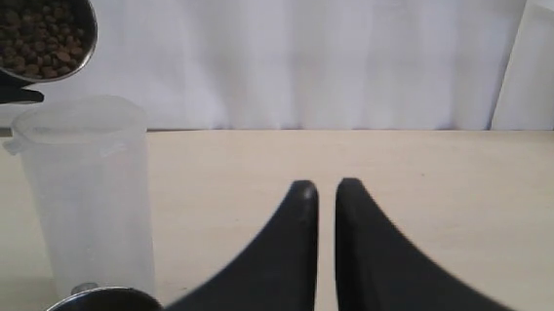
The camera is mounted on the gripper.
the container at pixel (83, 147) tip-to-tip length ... 12.8 centimetres
